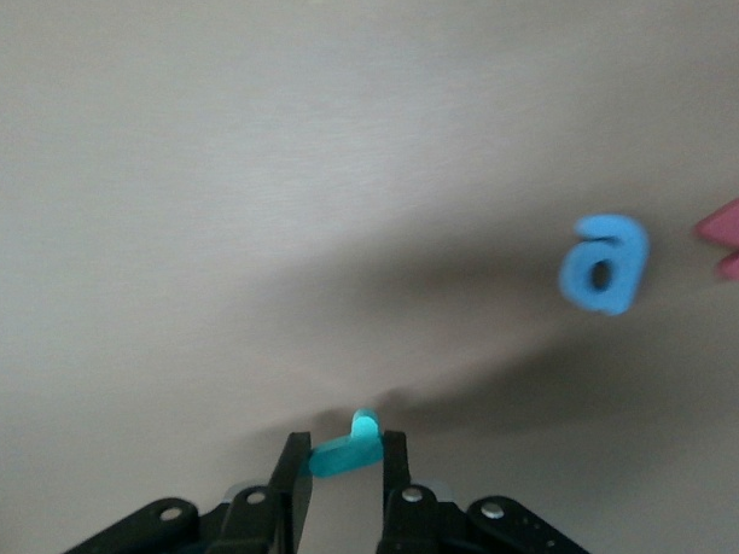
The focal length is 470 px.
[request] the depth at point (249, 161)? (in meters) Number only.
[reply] 0.170
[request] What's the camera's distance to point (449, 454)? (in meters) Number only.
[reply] 0.179
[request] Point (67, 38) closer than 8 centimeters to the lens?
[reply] no
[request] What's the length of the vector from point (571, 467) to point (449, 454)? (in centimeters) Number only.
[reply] 4.7
